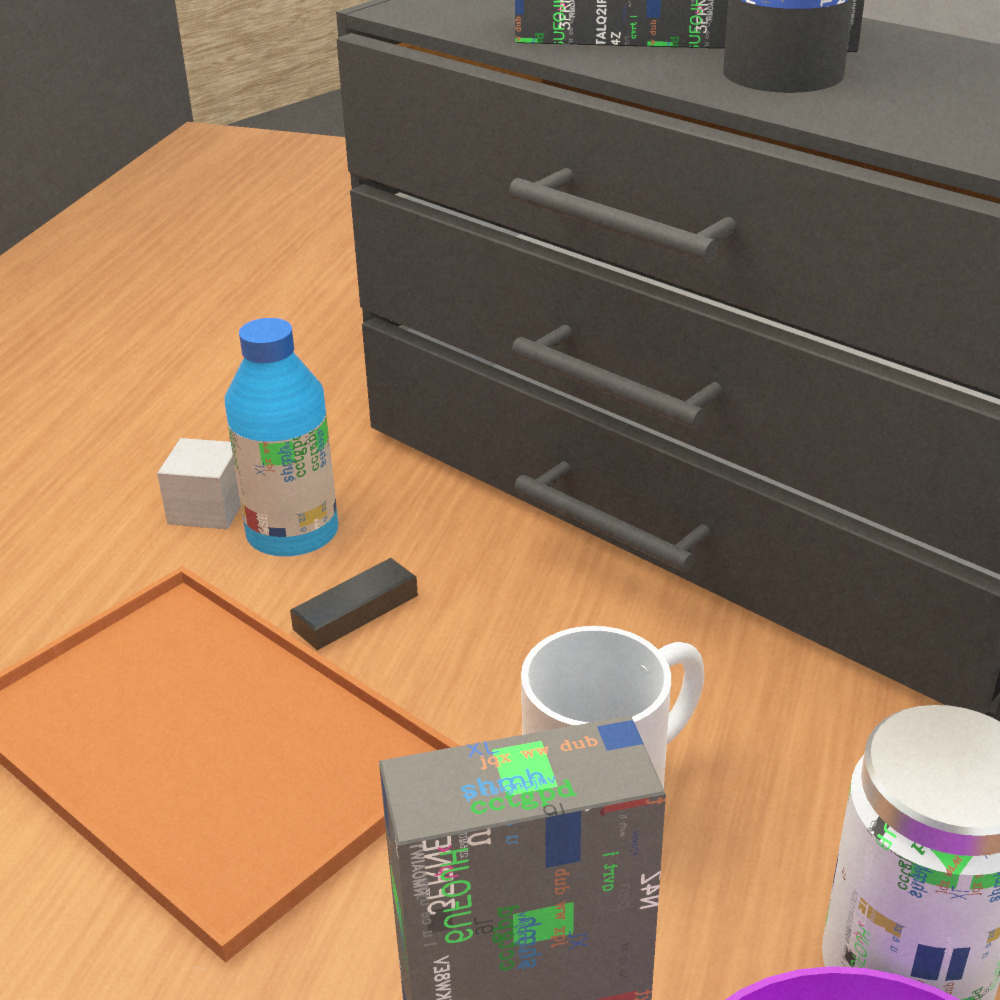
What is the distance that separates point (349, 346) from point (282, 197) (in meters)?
0.30

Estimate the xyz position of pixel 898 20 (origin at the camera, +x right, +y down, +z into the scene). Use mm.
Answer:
(1240, -1492, 4295)

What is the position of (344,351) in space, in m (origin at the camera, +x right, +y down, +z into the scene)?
(-0.118, -0.113, 1.049)

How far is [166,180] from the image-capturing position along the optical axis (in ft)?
4.37

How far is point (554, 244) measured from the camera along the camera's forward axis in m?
0.77

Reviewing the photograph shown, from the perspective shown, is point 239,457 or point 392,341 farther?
point 392,341

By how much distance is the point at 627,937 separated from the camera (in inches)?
19.20

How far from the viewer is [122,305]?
1119mm

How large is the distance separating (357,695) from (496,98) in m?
0.32

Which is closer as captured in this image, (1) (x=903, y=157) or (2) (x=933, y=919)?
(2) (x=933, y=919)

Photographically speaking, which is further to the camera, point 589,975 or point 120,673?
point 120,673

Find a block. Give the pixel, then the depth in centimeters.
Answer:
[200,484], 84.7 centimeters

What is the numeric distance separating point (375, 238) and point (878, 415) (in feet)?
1.12

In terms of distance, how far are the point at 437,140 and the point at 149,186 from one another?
0.63 meters

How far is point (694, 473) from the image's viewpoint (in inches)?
29.77

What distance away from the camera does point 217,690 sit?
74.1 cm

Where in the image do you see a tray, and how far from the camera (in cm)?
(205, 754), 70.2 cm

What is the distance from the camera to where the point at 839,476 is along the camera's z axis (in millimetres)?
690

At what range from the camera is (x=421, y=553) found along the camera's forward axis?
2.759 feet
